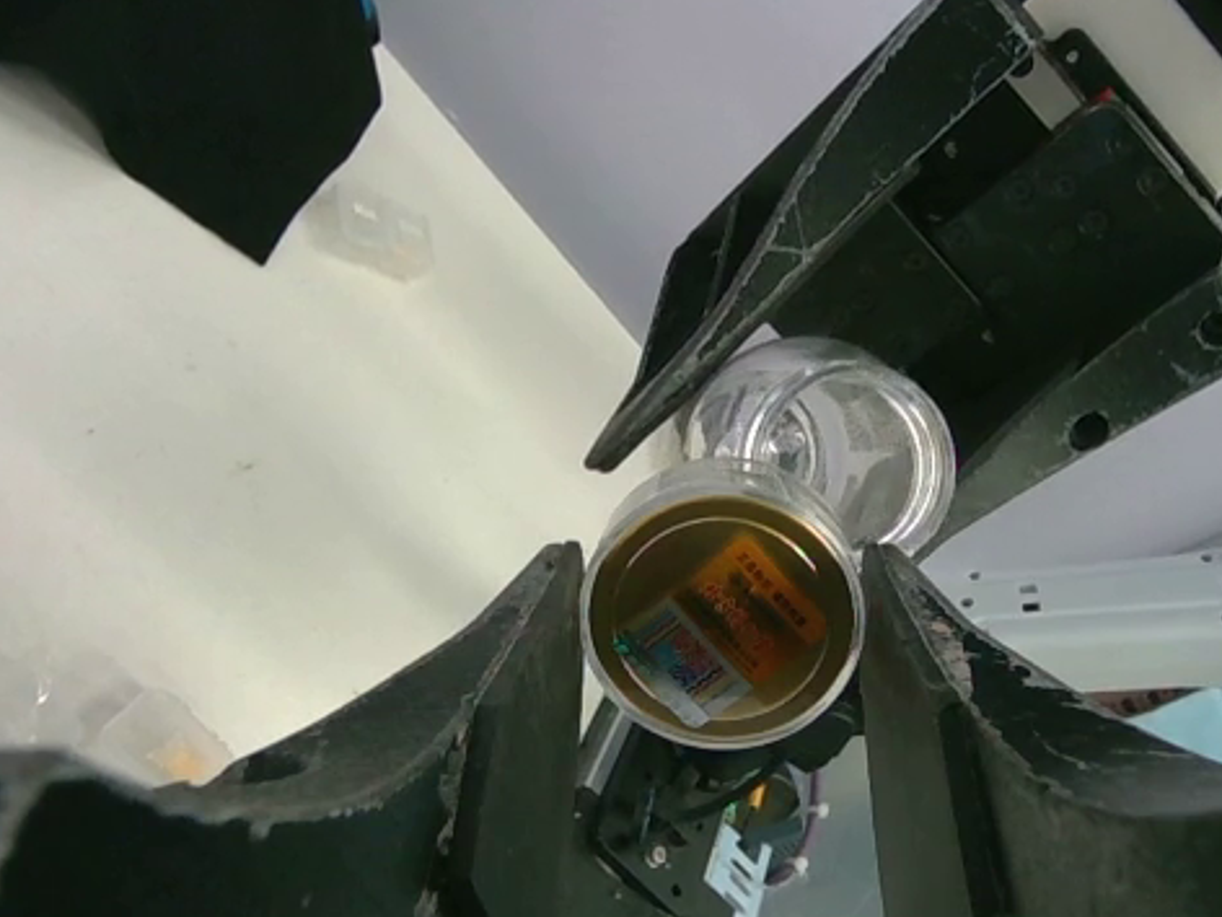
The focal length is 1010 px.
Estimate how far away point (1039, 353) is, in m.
0.235
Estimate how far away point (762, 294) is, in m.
0.201
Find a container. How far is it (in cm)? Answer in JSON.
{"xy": [718, 607], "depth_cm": 13.7}
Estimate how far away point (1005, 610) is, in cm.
47.5
